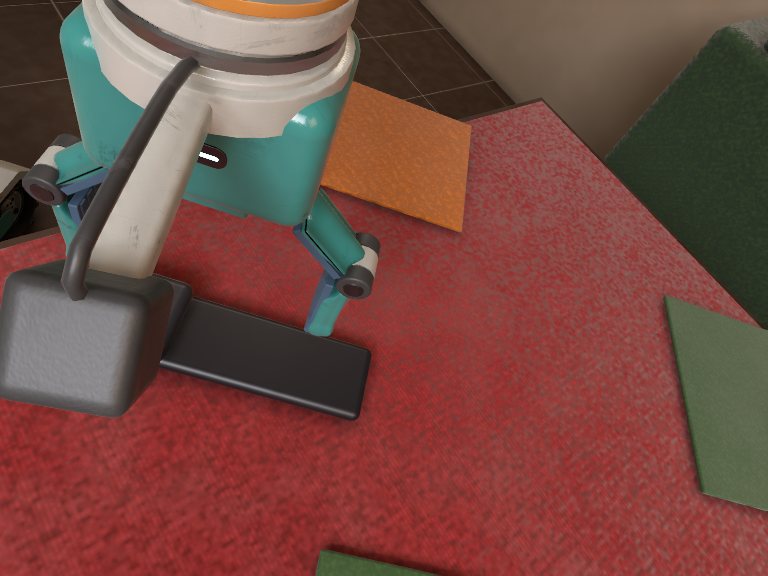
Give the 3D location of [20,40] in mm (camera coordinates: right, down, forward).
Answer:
(-918, -625, 1304)

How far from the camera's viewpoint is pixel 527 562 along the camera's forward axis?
0.275 metres

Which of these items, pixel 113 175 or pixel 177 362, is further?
pixel 177 362

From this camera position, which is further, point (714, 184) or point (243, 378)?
point (714, 184)

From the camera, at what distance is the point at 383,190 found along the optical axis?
0.381m

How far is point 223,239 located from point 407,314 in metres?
0.126

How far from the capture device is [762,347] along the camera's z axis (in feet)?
1.369

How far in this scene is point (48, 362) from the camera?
0.295ft

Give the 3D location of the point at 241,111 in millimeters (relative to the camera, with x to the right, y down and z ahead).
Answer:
(-34, -43, 125)

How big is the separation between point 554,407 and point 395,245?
0.494 feet

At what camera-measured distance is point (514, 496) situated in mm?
292

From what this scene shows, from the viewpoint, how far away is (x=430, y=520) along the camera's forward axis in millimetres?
271

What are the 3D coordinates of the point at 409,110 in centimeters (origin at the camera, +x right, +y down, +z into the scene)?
(2.2, -15.2, 44.1)

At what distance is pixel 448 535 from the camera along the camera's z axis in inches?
10.61

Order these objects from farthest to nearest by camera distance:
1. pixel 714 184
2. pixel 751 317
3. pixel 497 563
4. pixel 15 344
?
pixel 714 184
pixel 751 317
pixel 497 563
pixel 15 344

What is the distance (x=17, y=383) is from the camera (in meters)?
0.090

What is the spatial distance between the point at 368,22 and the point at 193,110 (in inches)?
76.12

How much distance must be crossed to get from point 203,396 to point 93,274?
7.29 inches

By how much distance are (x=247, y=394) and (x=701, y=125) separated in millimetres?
938

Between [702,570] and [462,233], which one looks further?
[462,233]

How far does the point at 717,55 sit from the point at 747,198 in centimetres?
24.1

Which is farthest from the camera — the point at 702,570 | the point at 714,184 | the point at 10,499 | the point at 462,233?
the point at 714,184

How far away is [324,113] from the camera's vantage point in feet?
0.444
